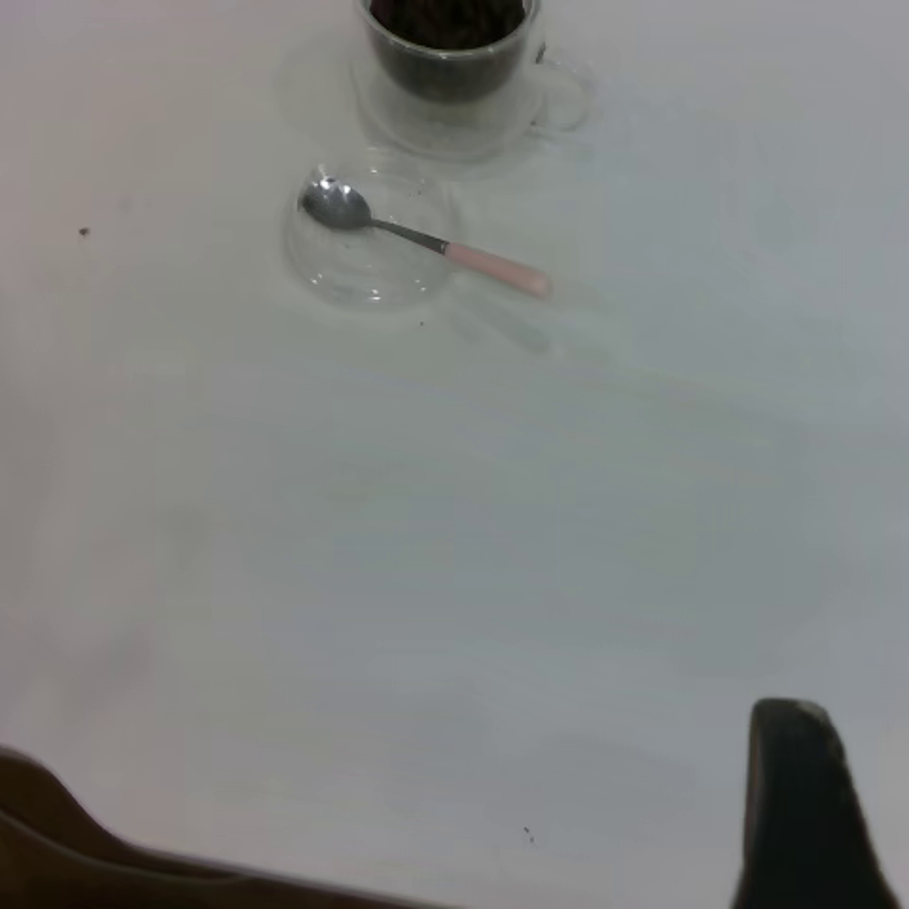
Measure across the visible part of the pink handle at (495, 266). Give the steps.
Physical size ≈ 5.5 cm
Opposite edges: (447, 247), (549, 288)
Apparent size = √((549 − 447)² + (288 − 247)²) = 110 px
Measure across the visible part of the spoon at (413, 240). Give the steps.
Physical size ≈ 13.1 cm
Opposite edges: (303, 190), (543, 299)
Apparent size = √((543 − 303)² + (299 − 190)²) = 264 px
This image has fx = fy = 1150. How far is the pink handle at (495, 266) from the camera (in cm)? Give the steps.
Distance from the camera = focal length × physical size ÷ apparent size = 1150 × 5.5 ÷ 110 = 57.5 cm
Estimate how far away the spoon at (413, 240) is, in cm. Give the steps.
Distance from the camera = focal length × physical size ÷ apparent size = 1150 × 13.1 ÷ 264 = 57.1 cm
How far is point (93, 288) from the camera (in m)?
0.540
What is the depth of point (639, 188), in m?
0.602
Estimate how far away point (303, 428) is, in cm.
51.6
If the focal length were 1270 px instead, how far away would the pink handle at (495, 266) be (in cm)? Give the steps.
Distance from the camera = focal length × physical size ÷ apparent size = 1270 × 5.5 ÷ 110 = 63.5 cm
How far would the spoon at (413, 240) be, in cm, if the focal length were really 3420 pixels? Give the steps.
Distance from the camera = focal length × physical size ÷ apparent size = 3420 × 13.1 ÷ 264 = 169.7 cm
